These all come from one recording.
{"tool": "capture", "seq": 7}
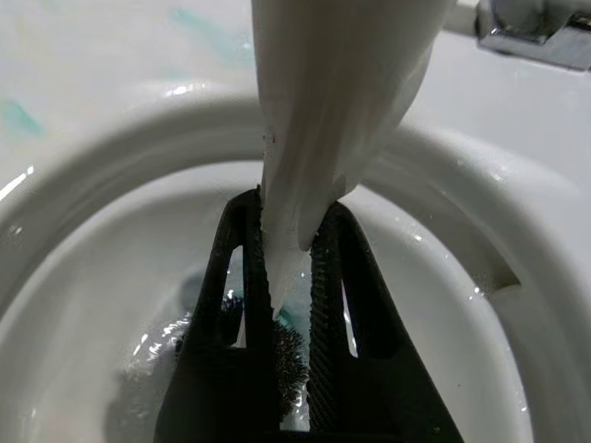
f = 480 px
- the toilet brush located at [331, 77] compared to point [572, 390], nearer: the toilet brush located at [331, 77]
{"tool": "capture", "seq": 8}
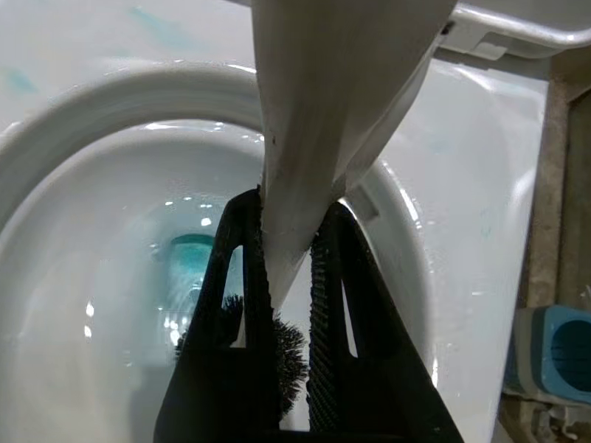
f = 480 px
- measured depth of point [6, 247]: 12.0 in
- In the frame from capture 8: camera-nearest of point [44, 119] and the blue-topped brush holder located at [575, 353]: point [44, 119]
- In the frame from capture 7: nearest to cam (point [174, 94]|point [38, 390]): point [174, 94]
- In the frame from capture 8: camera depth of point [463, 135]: 12.8 in
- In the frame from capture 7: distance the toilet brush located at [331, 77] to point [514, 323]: 9.1 in
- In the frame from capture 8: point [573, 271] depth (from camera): 30.2 in
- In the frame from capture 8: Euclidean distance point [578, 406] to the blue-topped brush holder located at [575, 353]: 3.5 in
